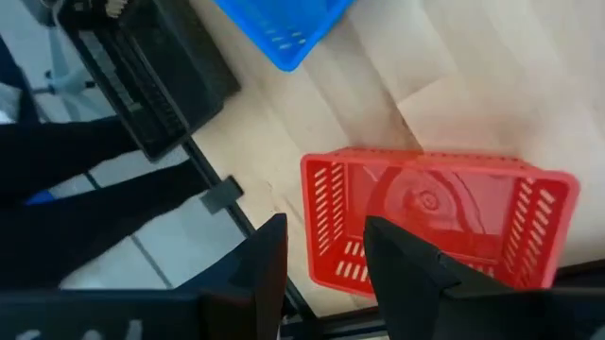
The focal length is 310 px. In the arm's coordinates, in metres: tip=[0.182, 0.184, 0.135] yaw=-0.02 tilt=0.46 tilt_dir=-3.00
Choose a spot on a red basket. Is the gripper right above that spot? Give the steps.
Red basket: at (484, 204)
Going straight down, the gripper lands at: (406, 119)
Gap right in the image ~ 0.067 m
Gap up in the image ~ -0.057 m
Image right, in the arm's axes = (cos(yaw), sin(yaw)) = (cos(-0.02), sin(-0.02)) = (1.000, -0.020)
Image up, in the arm's axes = (-sin(yaw), cos(yaw)) = (0.020, 1.000)
Move = gap right * image right + gap up * image up = 0.067 * (1.000, -0.020) + (-0.057) * (0.020, 1.000) = (0.066, -0.058) m
Goal = tip + move = (0.182, 0.184) + (0.066, -0.058) = (0.248, 0.126) m
Length of the move = sqrt(0.066**2 + (-0.058)**2) = 0.088 m
Lined up (within 0.02 m)? 0.088 >= 0.02, so no
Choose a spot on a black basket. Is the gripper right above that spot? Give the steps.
Black basket: at (166, 81)
Going straight down, the gripper lands at: (406, 119)
Gap right in the image ~ -0.235 m
Gap up in the image ~ 0.016 m
Image right, in the arm's axes = (cos(yaw), sin(yaw)) = (cos(-0.02), sin(-0.02)) = (1.000, -0.020)
Image up, in the arm's axes = (-sin(yaw), cos(yaw)) = (0.020, 1.000)
Move = gap right * image right + gap up * image up = -0.235 * (1.000, -0.020) + 0.016 * (0.020, 1.000) = (-0.235, 0.021) m
Goal = tip + move = (0.182, 0.184) + (-0.235, 0.021) = (-0.053, 0.205) m
Length of the move = sqrt((-0.235)**2 + 0.021**2) = 0.236 m
Lined up (within 0.02 m)? 0.236 >= 0.02, so no
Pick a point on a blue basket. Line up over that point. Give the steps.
Blue basket: at (285, 25)
Going straight down, the gripper lands at: (406, 119)
Gap right in the image ~ -0.094 m
Gap up in the image ~ 0.067 m
Image right, in the arm's axes = (cos(yaw), sin(yaw)) = (cos(-0.02), sin(-0.02)) = (1.000, -0.020)
Image up, in the arm's axes = (-sin(yaw), cos(yaw)) = (0.020, 1.000)
Move = gap right * image right + gap up * image up = -0.094 * (1.000, -0.020) + 0.067 * (0.020, 1.000) = (-0.093, 0.069) m
Goal = tip + move = (0.182, 0.184) + (-0.093, 0.069) = (0.089, 0.253) m
Length of the move = sqrt((-0.093)**2 + 0.069**2) = 0.116 m
Already lined up (within 0.02 m)? 0.116 >= 0.02, so no
